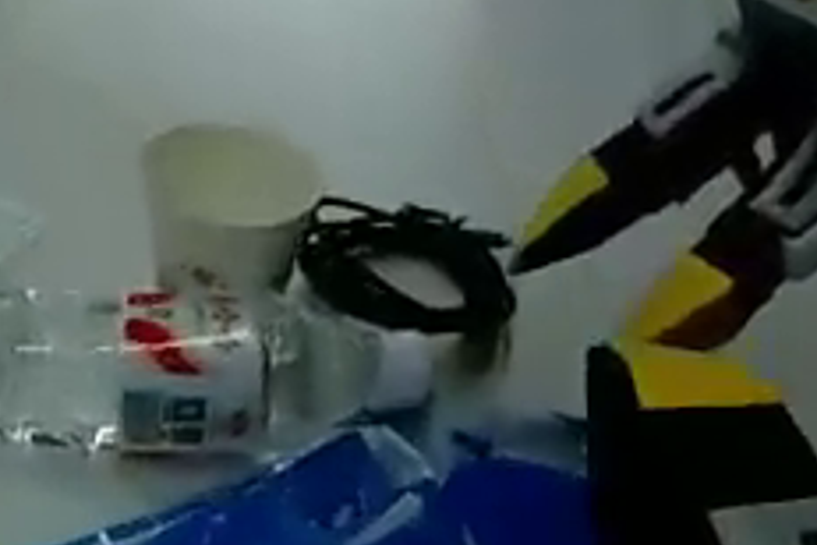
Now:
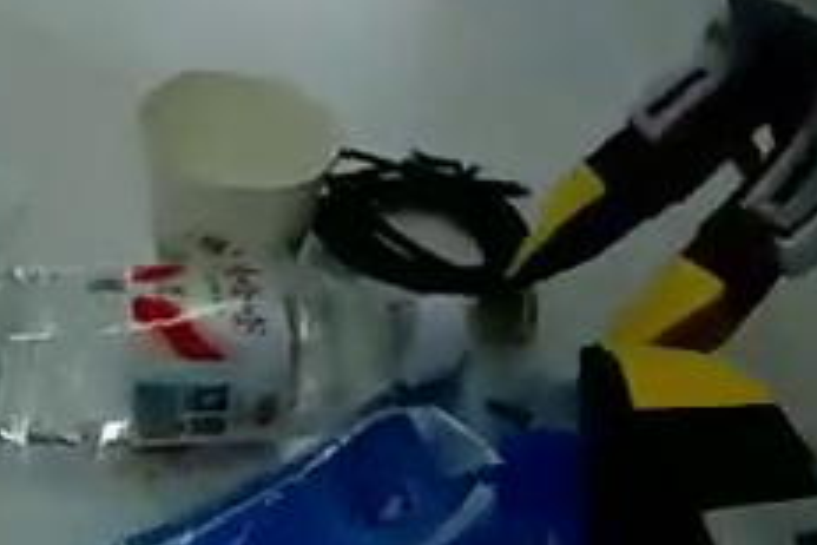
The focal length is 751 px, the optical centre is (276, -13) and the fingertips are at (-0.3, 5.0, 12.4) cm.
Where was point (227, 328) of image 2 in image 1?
[206, 349]
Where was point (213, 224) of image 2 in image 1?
[203, 258]
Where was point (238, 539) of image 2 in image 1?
[206, 534]
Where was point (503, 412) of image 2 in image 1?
[466, 442]
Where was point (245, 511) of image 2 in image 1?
[212, 509]
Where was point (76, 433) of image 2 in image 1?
[69, 435]
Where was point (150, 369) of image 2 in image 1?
[137, 381]
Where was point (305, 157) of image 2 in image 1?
[289, 201]
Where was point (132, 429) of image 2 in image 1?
[120, 434]
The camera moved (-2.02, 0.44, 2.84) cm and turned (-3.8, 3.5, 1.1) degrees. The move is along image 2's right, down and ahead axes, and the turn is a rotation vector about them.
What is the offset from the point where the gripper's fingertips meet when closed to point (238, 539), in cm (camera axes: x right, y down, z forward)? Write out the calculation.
Match in image 1: (206, 534)
Lens distortion: too large to triangulate
Depth: about 17.5 cm
Right of the camera: about -1.1 cm
Down from the camera: about 16.1 cm
From the fingertips = (right, down, depth) - fingertips = (-1.1, 16.1, 17.5) - (-0.3, 5.0, 12.4) = (-0.8, 11.1, 5.1) cm
Between the fingers? no
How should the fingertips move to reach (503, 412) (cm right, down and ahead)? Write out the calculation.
Match in image 1: (466, 442)
Lens distortion: noticeable, but triangulation still works here
Without the rotation = (466, 442) rotated by (3.8, -3.5, -1.1) degrees = (420, 368)
Shift in x = 420 - 503 = -83 px
Pixels from centre = 420 - 276 = 144 px
Depth = (focal length * move right - pixels from centre * move ahead) / shift = (751 * (-2.02) - 144 * 2.84) / (-83) = (-1517.02 - 408.96) / (-83) = -1925.98 / (-83) = 23.2 cm
Right of the camera: about 8.3 cm
Down from the camera: about 15.4 cm
From the fingertips = (right, down, depth) - fingertips = (8.3, 15.4, 23.2) - (-0.3, 5.0, 12.4) = (8.6, 10.4, 10.8) cm
Between the fingers? no
